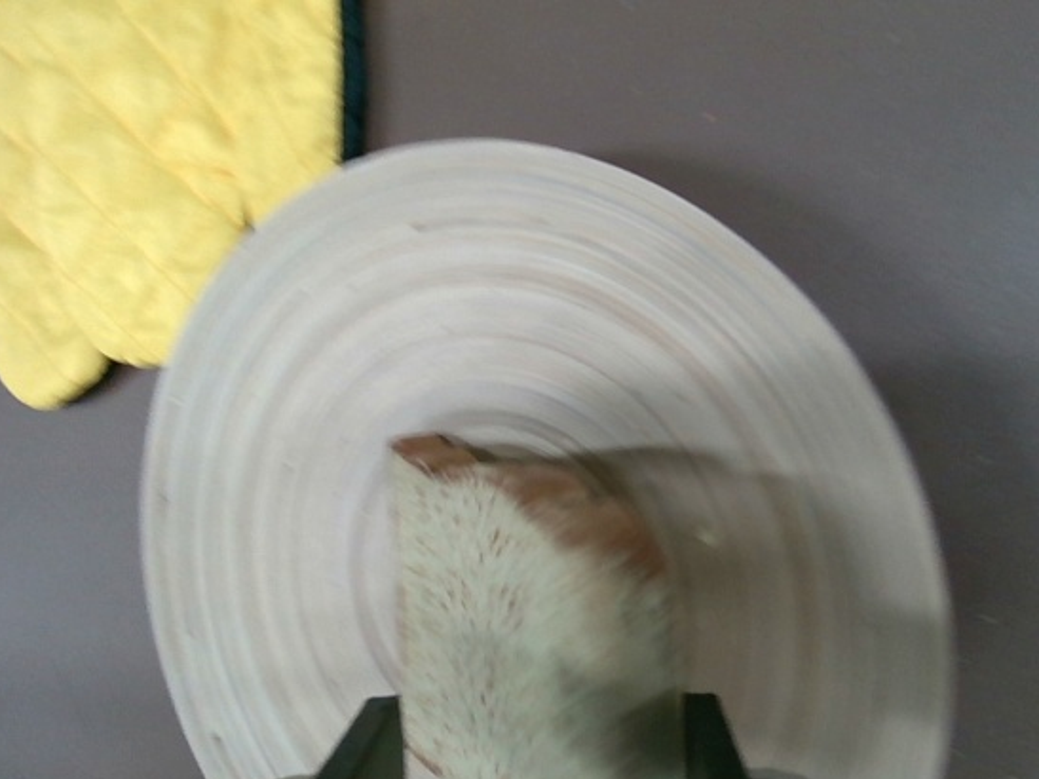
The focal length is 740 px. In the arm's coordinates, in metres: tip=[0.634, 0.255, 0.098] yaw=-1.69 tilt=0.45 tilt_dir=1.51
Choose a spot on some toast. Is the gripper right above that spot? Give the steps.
Toast: at (538, 648)
Where the gripper would land: (548, 720)
Gap right in the image ≈ -0.003 m
Gap up in the image ≈ 0.016 m
Image right, in the arm's axes = (cos(yaw), sin(yaw)) = (cos(-1.69), sin(-1.69)) = (-0.119, -0.993)
Image up, in the arm's axes = (-sin(yaw), cos(yaw)) = (0.993, -0.119)
Move = gap right * image right + gap up * image up = -0.003 * (-0.119, -0.993) + 0.016 * (0.993, -0.119) = (0.016, 0.001) m
New position = tip + move = (0.634, 0.255) + (0.016, 0.001) = (0.650, 0.256) m
Length of the move = sqrt(0.016^2 + 0.001^2) = 0.016 m
Lined up (within 0.02 m)? 0.016 < 0.02, so yes
